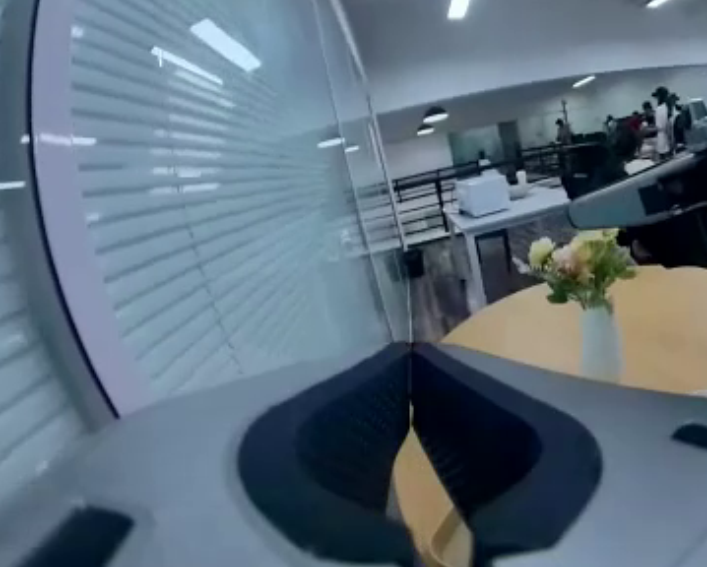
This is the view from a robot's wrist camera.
<question>Using depth, how far is pixel (469, 20) from pixel (473, 52)? (in cm)</question>
<answer>54 centimeters.</answer>
<question>What's the depth to pixel (473, 52)? (in cm)</question>
<answer>342 centimeters.</answer>
<question>Estimate how far pixel (442, 32) lies from pixel (428, 268) in the physical scene. (in cm)</question>
<answer>370 centimeters.</answer>
<question>Can you tell how far pixel (442, 32) is from the camera? (in cm)</question>
<answer>336 centimeters.</answer>
<question>From the camera, how far is pixel (469, 20)? (in cm)</question>
<answer>317 centimeters.</answer>
<question>How far from pixel (530, 62) is pixel (422, 24)? (in cm)</question>
<answer>191 centimeters.</answer>
